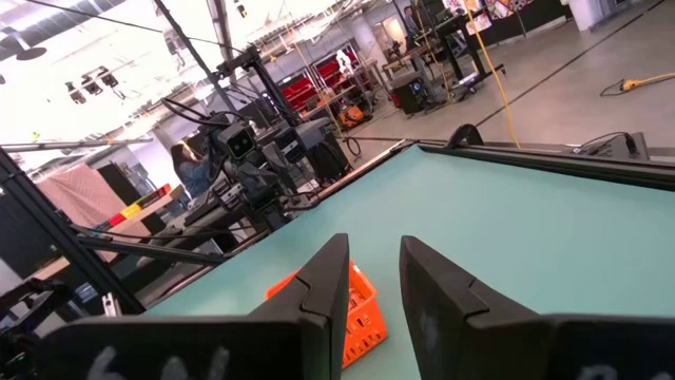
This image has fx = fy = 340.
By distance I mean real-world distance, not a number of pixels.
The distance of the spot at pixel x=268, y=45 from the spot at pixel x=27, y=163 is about 10.0ft.
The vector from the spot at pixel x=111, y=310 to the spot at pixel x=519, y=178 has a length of 2.6ft.
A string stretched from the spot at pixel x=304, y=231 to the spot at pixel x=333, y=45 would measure 15.1ft.
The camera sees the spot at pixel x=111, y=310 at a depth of 2.2ft.
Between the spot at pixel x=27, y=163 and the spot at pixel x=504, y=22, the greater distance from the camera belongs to the spot at pixel x=504, y=22.
